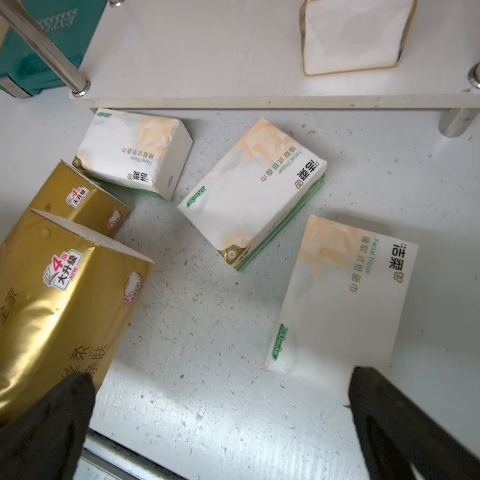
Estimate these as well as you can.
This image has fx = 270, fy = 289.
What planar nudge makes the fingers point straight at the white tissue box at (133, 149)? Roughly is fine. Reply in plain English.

About 10 centimetres left and 3 centimetres up.

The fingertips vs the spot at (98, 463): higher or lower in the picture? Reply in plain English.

In the picture, the fingertips appear higher than the spot at (98, 463).

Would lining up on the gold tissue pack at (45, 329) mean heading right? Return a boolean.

false

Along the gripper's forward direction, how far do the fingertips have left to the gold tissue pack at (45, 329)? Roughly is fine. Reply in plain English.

Around 6 centimetres forward.

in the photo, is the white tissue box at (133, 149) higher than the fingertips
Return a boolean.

True.

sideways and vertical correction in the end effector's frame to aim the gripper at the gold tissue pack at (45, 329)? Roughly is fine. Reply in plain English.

Move the gripper 11 centimetres left and 4 centimetres down.

